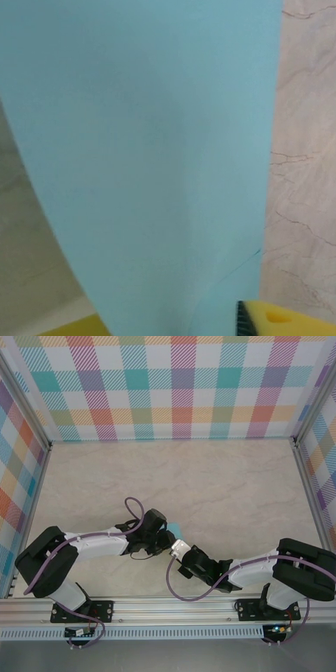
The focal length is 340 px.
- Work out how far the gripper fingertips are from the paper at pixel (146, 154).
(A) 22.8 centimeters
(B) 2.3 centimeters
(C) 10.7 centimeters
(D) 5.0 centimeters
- (D) 5.0 centimeters
